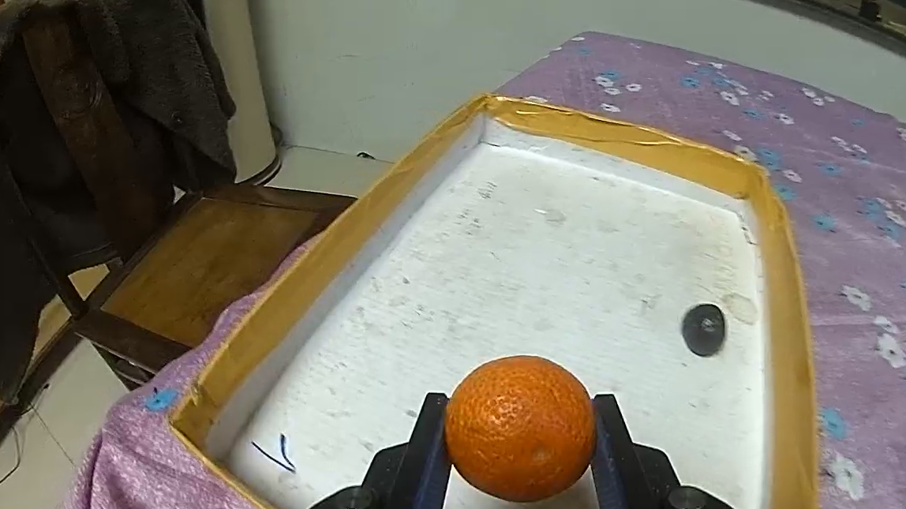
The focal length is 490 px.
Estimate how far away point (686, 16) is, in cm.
112.2
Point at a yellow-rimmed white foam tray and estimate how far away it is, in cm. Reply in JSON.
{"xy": [781, 252], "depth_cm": 25.3}
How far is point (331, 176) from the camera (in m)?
1.769
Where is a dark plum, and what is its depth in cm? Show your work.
Pixel: (702, 330)
Edge pixels: (703, 304), (703, 357)
Apparent size = 357 - 304 = 53 px
Physical size ~ 2.6 cm
Depth = focal length * physical size / apparent size = 490 * 2.6 / 53 = 24.0 cm
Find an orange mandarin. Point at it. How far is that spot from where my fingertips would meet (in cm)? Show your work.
Where the fingertips would meet: at (519, 407), depth ~ 13.1 cm
Orange mandarin: at (518, 425), depth ~ 9.5 cm
Ahead = object depth - fingertip depth = 9.5 - 13.1 = -3.6 cm
Right of the fingertips ~ 0.0 cm
Down from the fingertips ~ -0.6 cm
Total distance = sqrt(ahead**2 + right**2 + down**2) = sqrt((-3.6)**2 + 0.0**2 + (-0.6)**2) = 3.6 cm
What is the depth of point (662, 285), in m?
0.267
